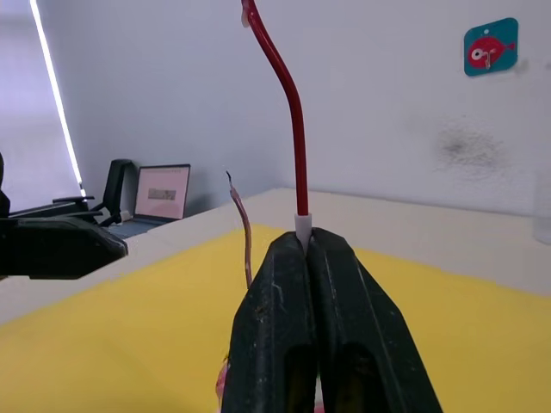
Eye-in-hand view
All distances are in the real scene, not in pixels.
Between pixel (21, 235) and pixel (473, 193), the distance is 66.2cm.
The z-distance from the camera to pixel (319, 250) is 8.0cm.
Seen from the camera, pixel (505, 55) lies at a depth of 52.1cm.
